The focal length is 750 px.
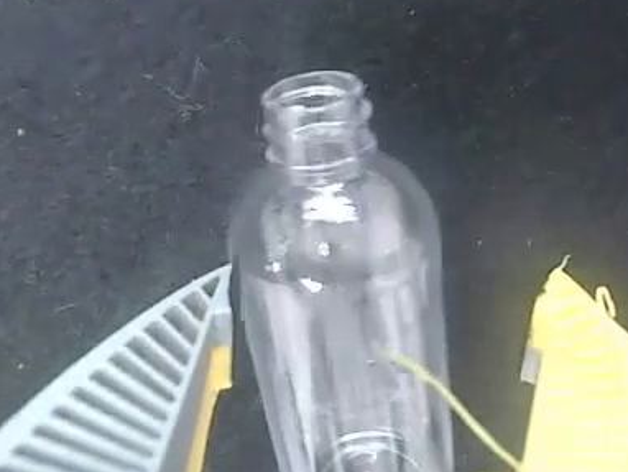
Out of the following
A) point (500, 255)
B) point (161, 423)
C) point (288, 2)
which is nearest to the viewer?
point (161, 423)

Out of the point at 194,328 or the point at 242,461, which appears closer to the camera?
the point at 194,328

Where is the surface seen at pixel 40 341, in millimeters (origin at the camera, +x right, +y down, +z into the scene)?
(-64, 25, 179)

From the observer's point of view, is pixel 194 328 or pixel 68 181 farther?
pixel 68 181

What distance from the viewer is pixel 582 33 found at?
0.144 meters

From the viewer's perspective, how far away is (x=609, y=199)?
16.6 cm

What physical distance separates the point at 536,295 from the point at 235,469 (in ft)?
0.304

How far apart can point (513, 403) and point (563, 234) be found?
0.174ft

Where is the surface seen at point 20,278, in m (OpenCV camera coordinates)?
(-0.065, 0.009, 0.169)

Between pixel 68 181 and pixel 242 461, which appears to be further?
pixel 242 461

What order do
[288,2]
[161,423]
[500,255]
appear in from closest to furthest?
[161,423], [288,2], [500,255]

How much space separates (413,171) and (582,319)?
0.053m

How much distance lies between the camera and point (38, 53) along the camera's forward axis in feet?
0.459

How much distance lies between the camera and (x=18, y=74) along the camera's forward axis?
14.2cm

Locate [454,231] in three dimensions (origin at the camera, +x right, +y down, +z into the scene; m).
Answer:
(0.032, -0.001, 0.168)

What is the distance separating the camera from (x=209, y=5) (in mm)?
137

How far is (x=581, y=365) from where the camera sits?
0.350ft

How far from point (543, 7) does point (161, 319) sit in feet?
0.298

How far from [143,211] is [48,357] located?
48mm

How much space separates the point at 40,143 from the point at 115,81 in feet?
0.070

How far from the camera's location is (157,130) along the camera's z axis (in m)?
0.150

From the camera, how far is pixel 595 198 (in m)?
0.165

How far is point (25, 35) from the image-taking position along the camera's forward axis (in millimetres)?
138
